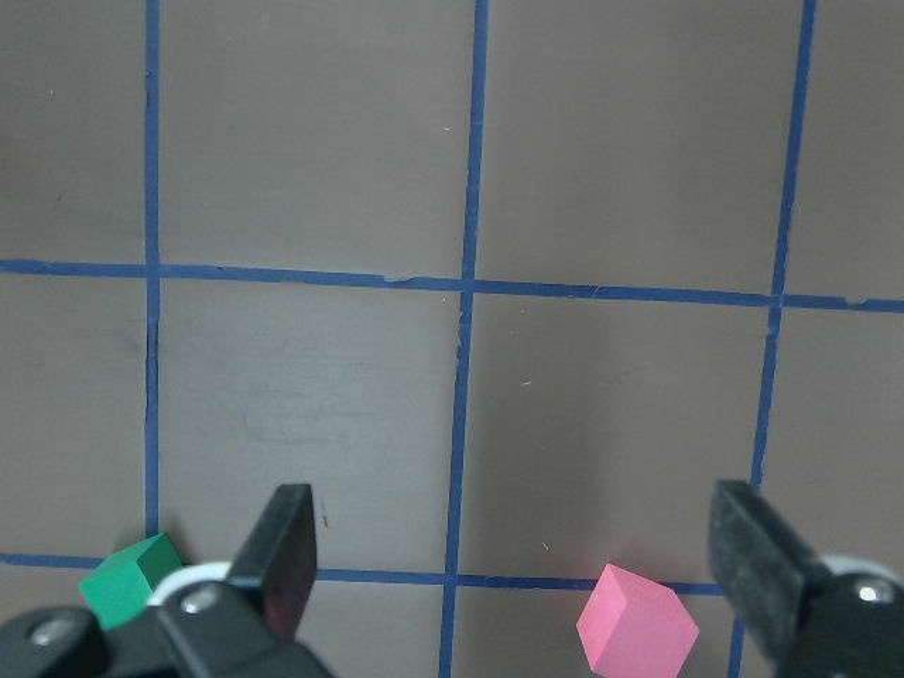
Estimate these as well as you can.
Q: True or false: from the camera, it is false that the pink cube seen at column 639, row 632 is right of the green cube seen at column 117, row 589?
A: false
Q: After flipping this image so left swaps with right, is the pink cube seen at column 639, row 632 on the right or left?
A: left
